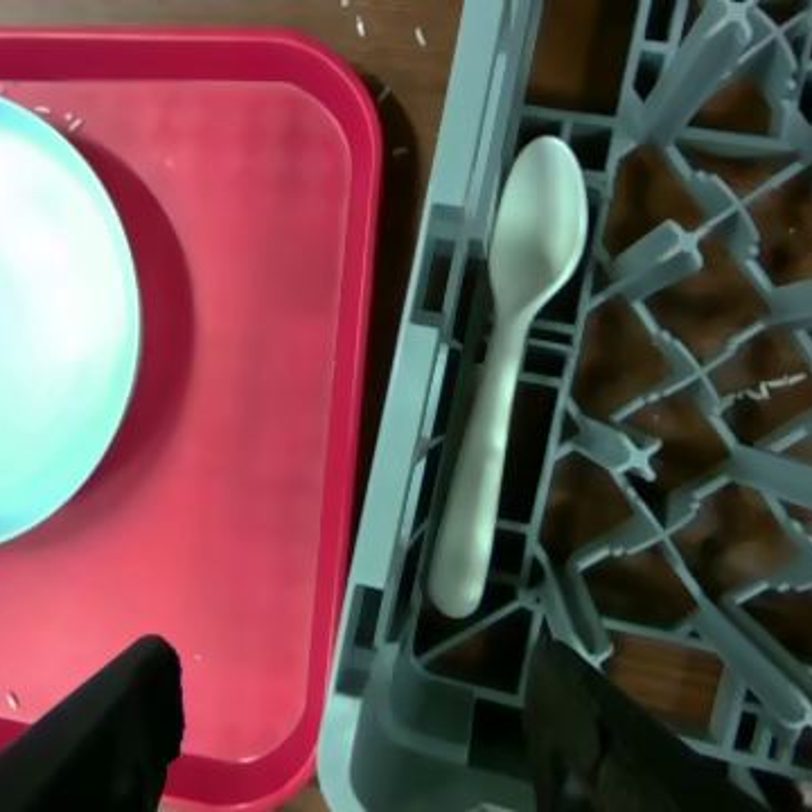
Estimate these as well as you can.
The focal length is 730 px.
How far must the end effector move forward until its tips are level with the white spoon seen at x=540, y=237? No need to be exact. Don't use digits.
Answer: One hundred sixty-three millimetres.
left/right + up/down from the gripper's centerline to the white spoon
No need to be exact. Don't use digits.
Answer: Right: sixty millimetres, up: twenty-three millimetres.
